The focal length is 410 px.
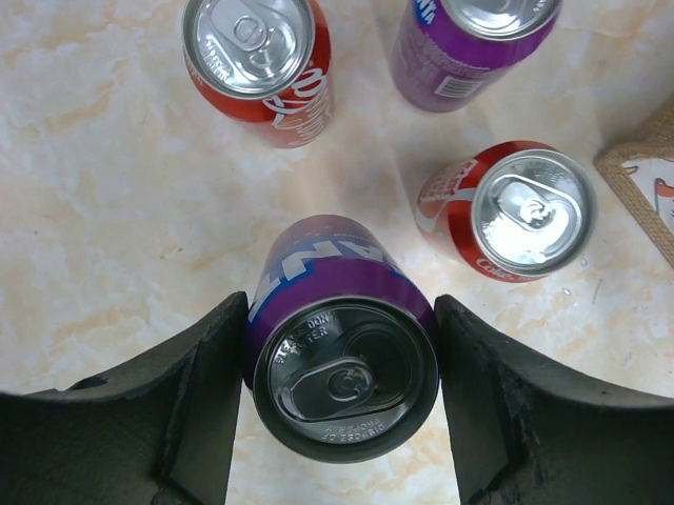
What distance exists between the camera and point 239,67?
16.8 centimetres

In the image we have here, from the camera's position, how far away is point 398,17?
273mm

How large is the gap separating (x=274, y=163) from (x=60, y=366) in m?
0.218

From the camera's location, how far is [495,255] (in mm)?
176

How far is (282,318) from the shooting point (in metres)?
0.114

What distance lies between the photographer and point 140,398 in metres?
0.066

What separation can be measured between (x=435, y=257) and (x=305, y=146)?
118 millimetres

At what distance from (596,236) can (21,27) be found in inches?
16.52

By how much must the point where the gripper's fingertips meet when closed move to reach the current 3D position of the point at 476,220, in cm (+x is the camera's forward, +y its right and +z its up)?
(2.5, 5.6, 3.3)

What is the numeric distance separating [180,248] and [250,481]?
0.183m

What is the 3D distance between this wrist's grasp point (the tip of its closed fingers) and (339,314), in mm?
37

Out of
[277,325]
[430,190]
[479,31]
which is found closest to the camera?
[277,325]

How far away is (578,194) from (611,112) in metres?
0.155

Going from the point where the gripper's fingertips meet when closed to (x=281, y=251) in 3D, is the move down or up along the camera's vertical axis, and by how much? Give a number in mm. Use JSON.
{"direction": "up", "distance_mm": 20}

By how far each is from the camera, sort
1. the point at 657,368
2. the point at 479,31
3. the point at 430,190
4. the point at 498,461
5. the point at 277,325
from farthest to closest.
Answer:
the point at 657,368
the point at 430,190
the point at 479,31
the point at 277,325
the point at 498,461

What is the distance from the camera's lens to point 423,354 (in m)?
0.117

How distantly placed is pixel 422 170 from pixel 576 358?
6.96 inches

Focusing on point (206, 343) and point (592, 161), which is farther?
point (592, 161)

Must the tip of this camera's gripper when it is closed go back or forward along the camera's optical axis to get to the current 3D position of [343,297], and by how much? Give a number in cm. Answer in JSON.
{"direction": "back", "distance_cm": 3.7}

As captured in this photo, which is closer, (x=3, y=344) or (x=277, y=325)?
(x=277, y=325)

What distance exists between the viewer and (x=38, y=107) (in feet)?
0.920

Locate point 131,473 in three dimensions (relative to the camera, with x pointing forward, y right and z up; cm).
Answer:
(6.6, -3.4, -3.6)

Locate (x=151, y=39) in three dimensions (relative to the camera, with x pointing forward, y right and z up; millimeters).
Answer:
(275, -129, 145)

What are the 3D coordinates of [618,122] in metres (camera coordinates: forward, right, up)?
(0.279, 0.189, 0.090)

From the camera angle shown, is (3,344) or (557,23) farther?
(3,344)

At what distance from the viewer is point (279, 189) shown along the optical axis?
0.938 ft

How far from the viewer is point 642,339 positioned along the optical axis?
0.968 ft
